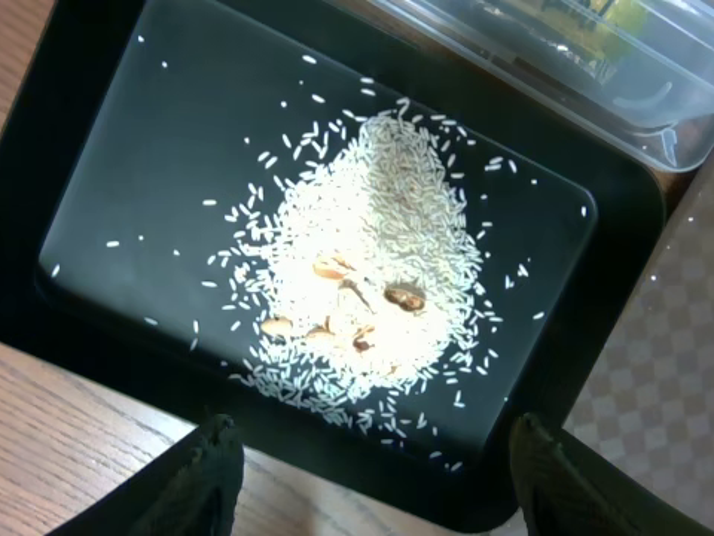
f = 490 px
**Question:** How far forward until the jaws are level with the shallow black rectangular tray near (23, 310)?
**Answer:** 12.3 cm.

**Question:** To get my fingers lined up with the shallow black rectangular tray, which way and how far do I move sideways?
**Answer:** 16.4 cm left.

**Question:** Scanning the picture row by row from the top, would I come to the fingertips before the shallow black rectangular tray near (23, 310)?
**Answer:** No.

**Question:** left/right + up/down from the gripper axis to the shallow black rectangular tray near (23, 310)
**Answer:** 16.4 cm left; 4.4 cm down.

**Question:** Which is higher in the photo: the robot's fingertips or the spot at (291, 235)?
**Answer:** The spot at (291, 235).

